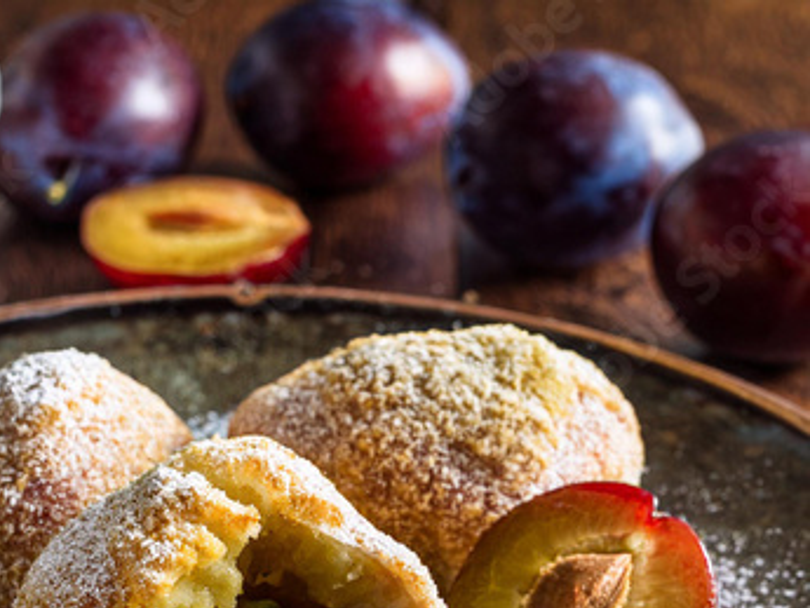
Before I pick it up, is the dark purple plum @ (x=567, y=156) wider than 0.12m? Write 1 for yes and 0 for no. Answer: 0
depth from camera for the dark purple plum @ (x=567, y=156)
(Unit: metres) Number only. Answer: 0.528
